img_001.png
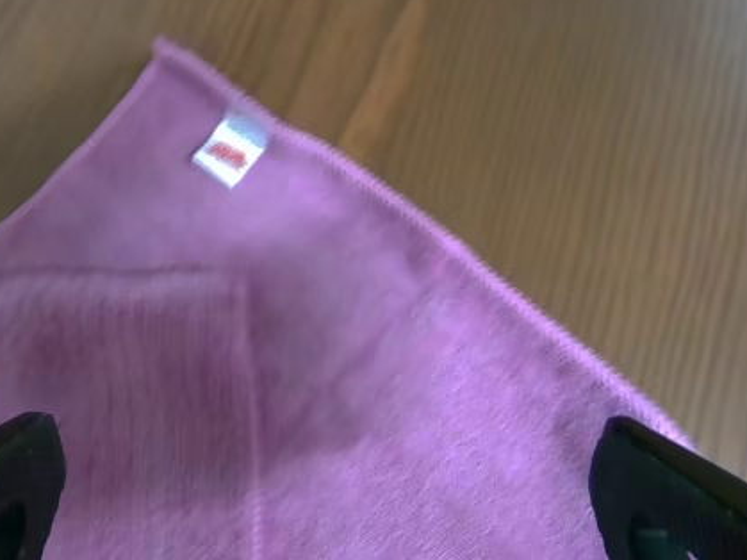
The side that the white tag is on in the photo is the left.
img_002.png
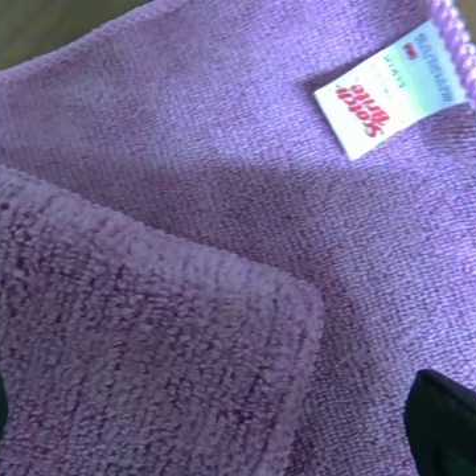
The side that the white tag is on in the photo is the right.
